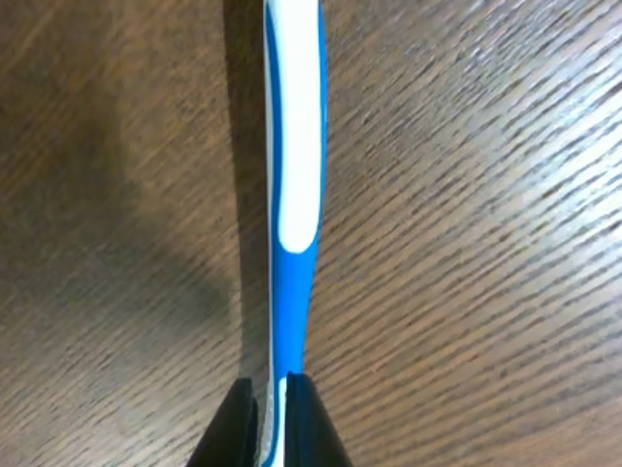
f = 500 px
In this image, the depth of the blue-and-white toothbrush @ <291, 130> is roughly 8.7 cm.
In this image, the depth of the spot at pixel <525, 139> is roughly 9.7 cm.
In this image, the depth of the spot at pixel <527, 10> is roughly 8.6 cm.
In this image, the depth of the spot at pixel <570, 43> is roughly 8.9 cm.
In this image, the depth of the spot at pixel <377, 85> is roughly 9.1 cm.
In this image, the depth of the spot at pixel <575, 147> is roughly 9.8 cm.
